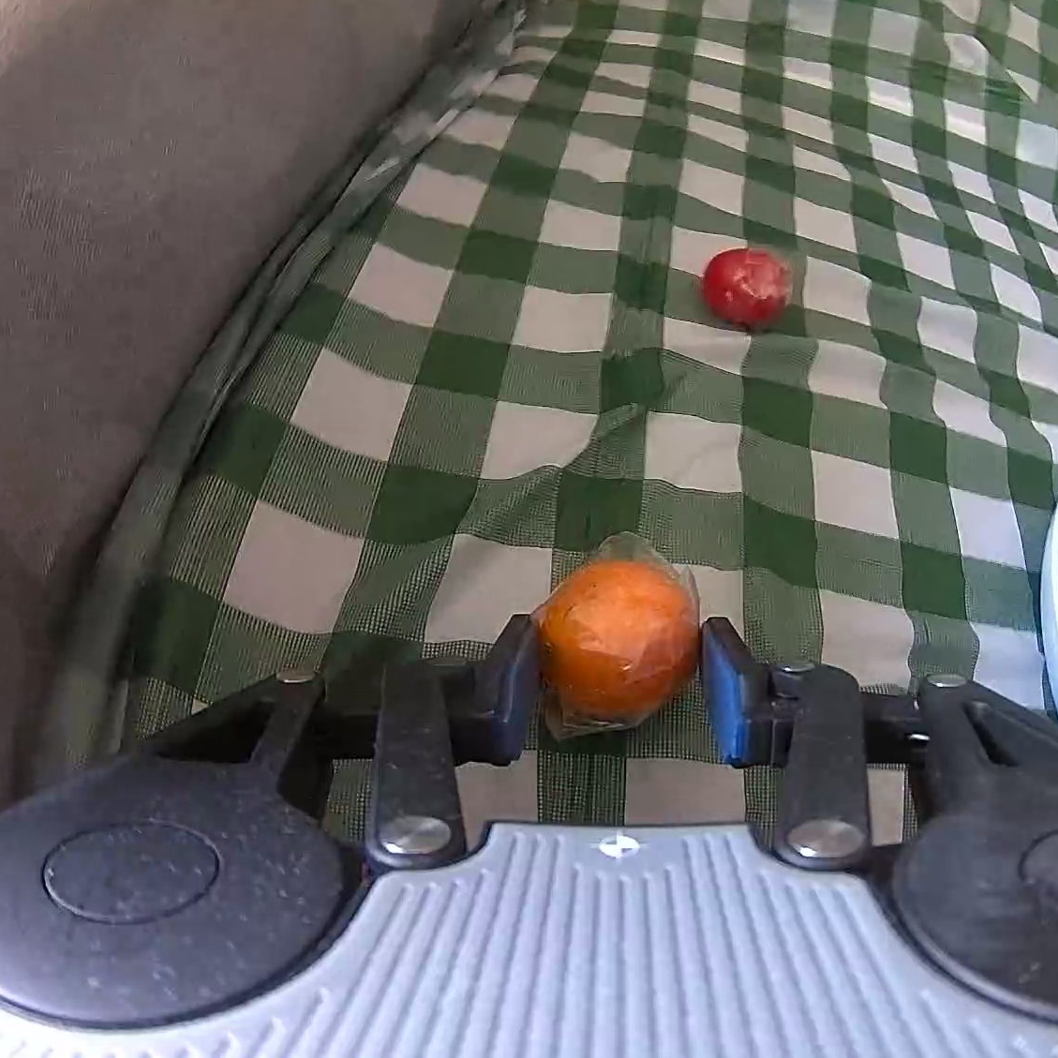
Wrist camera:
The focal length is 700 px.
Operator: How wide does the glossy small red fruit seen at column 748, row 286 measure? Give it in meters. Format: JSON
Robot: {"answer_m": 0.034}
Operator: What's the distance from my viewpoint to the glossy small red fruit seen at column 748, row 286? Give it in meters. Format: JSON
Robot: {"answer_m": 0.263}
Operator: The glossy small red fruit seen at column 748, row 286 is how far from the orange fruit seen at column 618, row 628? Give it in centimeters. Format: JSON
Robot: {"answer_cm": 16.7}
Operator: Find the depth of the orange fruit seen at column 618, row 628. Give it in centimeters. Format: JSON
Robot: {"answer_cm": 14.0}
